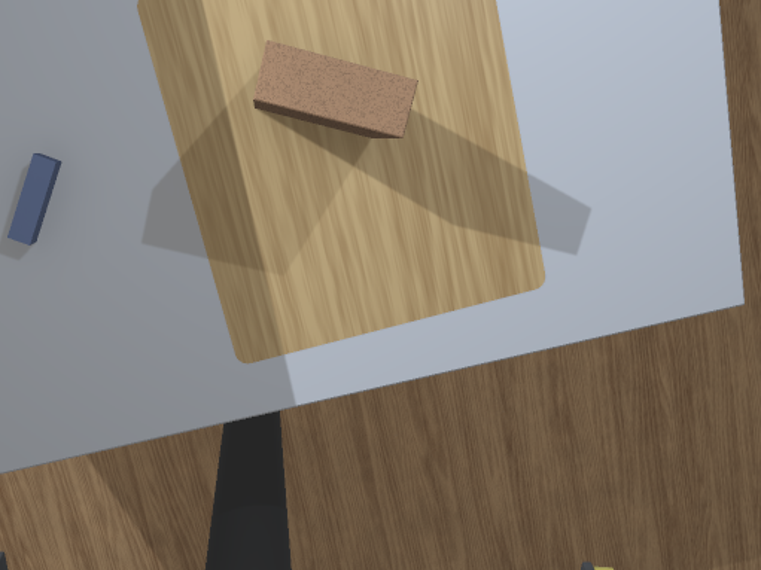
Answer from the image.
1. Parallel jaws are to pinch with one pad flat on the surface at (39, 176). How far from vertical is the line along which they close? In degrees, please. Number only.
0
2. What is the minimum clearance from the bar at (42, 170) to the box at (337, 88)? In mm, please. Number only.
142
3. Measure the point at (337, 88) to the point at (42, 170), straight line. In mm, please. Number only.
225
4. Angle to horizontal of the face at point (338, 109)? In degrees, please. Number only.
0
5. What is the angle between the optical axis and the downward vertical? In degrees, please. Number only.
15
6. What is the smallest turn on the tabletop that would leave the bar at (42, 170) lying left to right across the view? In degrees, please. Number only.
68
